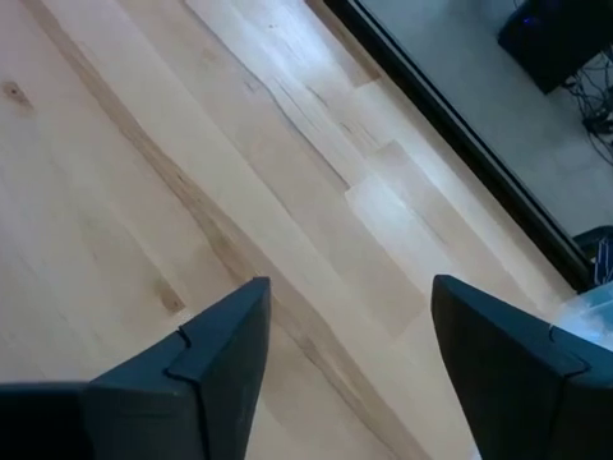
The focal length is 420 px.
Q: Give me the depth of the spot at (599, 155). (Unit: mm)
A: 2294 millimetres or so.
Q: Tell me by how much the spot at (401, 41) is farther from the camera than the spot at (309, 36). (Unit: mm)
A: Roughly 1617 millimetres farther from the camera.
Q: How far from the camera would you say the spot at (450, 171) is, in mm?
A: Maybe 356 millimetres.
